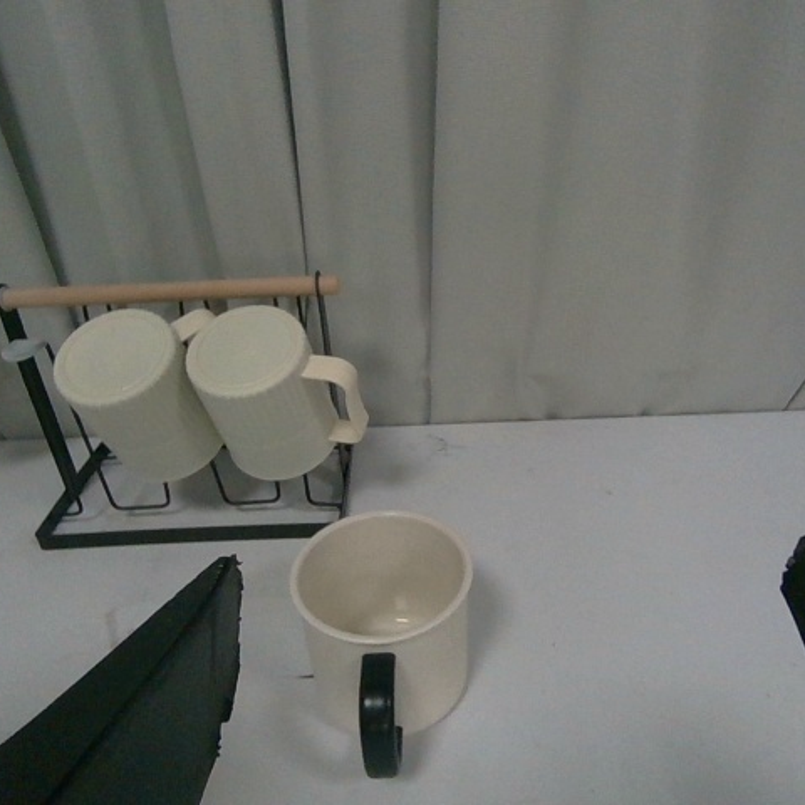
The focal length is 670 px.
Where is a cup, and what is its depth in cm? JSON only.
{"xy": [381, 582], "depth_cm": 40.6}
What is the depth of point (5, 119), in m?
0.46
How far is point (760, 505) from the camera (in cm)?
51.3
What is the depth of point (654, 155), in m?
0.48
